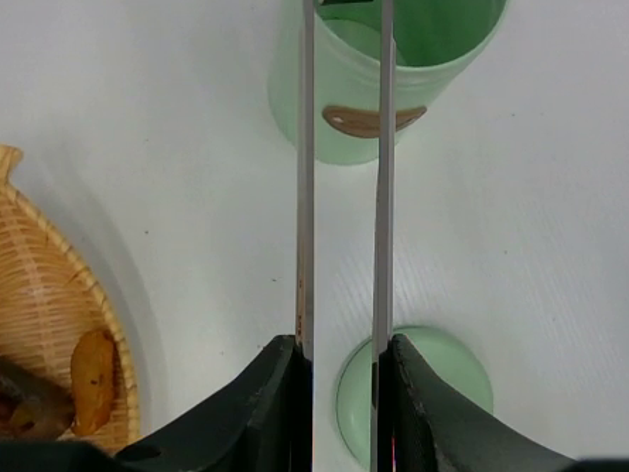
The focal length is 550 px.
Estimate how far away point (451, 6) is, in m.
0.303
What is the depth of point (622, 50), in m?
0.436
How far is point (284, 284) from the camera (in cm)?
37.8
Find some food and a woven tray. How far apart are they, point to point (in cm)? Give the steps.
Food: pixel (95, 351), depth ≈ 32.0 cm
Woven tray: pixel (23, 294), depth ≈ 33.9 cm
Offset across the image ≈ 6.2 cm
Depth offset = 33.9 - 32.0 = 1.9 cm
Distance = √(offset across the image² + depth offset²) = √(6.2² + 1.9²) = 6.5 cm
